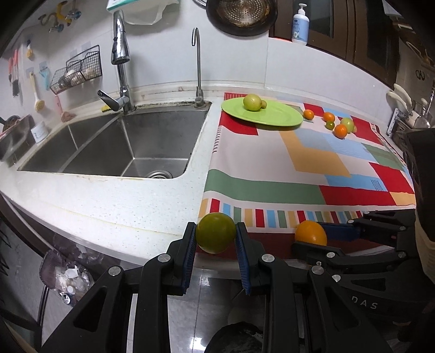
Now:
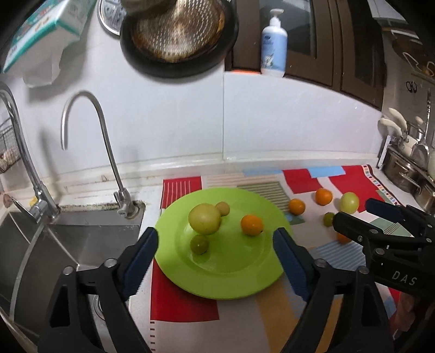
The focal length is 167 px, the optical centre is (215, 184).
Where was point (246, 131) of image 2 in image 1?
[280, 73]
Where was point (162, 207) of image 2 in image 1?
[225, 100]
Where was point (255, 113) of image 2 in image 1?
[286, 63]
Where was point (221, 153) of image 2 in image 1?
[263, 84]
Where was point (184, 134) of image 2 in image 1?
[241, 68]
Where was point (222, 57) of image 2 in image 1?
[267, 29]
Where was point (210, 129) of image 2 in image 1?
[258, 68]
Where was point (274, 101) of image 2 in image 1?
[298, 58]
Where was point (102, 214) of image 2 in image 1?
[176, 107]
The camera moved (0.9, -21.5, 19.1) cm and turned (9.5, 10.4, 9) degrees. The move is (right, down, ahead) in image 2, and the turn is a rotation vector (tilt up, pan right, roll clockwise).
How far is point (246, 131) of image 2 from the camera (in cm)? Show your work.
Same point in image 1: (280, 73)
Lens distortion: too large to triangulate
Depth by eye ≈ 36.7 cm
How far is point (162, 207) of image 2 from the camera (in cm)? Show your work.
Same point in image 1: (225, 100)
Lens distortion: too large to triangulate
Depth by eye ≈ 30.1 cm
